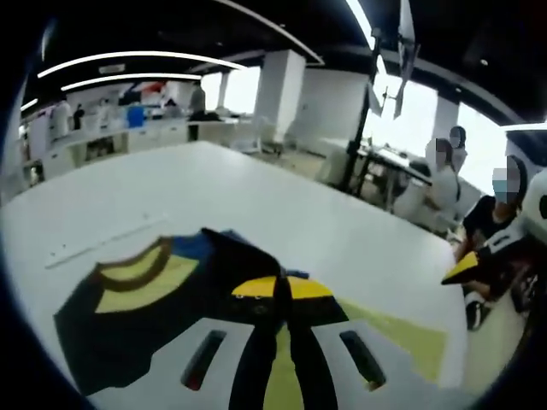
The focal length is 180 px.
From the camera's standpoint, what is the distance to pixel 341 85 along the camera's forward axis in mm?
3655

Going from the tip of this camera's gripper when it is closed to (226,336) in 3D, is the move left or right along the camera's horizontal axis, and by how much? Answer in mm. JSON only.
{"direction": "left", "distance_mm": 17}

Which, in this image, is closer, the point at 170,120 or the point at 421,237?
the point at 421,237

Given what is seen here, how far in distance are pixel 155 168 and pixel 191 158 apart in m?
0.163

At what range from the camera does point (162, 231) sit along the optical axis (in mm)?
253

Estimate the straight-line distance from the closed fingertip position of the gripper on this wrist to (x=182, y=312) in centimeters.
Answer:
12.2

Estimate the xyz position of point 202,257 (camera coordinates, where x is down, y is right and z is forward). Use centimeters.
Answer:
(7.6, -10.6, 22.2)

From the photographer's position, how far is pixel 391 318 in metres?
0.169

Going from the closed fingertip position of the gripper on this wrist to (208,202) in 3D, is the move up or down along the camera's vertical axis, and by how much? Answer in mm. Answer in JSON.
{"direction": "up", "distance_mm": 48}

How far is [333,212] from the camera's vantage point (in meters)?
0.416

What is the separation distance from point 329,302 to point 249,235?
23.1 centimetres

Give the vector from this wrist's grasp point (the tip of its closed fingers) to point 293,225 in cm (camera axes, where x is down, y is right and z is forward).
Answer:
(-0.6, 2.8, 21.9)

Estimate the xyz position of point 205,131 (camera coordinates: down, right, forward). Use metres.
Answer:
(-1.307, -1.403, 3.036)

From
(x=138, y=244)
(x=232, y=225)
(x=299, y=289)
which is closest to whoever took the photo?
(x=299, y=289)

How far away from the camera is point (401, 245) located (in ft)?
1.072

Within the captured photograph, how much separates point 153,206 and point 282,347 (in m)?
0.340

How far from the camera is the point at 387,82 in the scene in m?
2.937

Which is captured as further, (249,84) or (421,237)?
(249,84)

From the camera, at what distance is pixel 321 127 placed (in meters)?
4.243

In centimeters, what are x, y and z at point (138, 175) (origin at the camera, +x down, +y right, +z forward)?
(-7.7, -42.1, 41.6)

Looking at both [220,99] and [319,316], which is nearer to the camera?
[319,316]

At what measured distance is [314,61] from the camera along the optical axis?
360.8 cm

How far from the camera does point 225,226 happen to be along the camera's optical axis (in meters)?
0.303

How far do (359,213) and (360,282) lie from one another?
23.6 cm

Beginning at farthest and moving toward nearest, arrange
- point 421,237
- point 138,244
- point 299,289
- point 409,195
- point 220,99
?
1. point 220,99
2. point 409,195
3. point 421,237
4. point 138,244
5. point 299,289

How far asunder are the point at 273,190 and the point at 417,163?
0.513 metres

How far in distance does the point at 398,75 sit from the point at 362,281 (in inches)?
186.04
